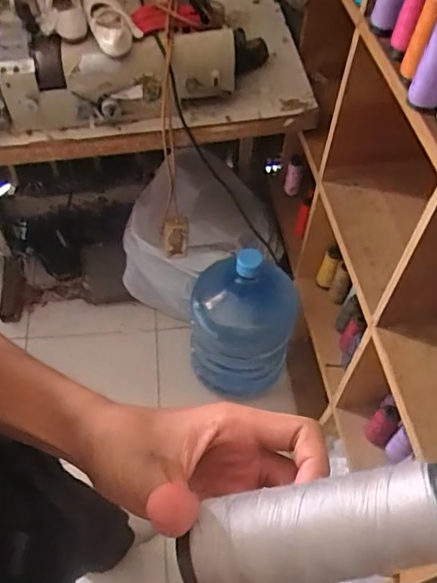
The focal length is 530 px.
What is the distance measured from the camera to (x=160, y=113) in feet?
3.505

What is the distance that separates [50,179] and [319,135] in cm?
108.3

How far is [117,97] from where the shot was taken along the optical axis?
1030 millimetres

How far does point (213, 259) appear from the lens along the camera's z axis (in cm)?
140.3

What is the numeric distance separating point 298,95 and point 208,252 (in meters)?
0.461

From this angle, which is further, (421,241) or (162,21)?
(162,21)

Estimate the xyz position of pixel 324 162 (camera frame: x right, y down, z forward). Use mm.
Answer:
(209, -260, 1096)

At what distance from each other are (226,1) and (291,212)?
21.37 inches

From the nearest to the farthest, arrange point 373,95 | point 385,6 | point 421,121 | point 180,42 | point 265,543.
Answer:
1. point 265,543
2. point 421,121
3. point 385,6
4. point 373,95
5. point 180,42

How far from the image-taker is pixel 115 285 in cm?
165.2

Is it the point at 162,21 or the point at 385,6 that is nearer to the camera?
the point at 385,6

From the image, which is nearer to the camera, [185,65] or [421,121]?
[421,121]

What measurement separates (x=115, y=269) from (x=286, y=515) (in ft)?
4.898

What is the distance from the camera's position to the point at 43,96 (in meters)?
1.008

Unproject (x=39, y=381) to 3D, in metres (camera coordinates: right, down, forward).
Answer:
(-0.111, 0.056, 0.321)

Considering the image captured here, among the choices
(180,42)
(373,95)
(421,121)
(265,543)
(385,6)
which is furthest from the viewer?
(180,42)

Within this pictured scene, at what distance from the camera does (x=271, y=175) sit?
1748 mm

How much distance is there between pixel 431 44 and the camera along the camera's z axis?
635 millimetres

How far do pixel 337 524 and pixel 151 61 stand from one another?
38.61 inches

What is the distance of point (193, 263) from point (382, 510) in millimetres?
1257

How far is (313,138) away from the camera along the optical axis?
110.2cm

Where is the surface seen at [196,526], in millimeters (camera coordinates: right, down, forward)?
(-10, 99, 224)

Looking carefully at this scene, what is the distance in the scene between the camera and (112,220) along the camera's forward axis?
1672 mm
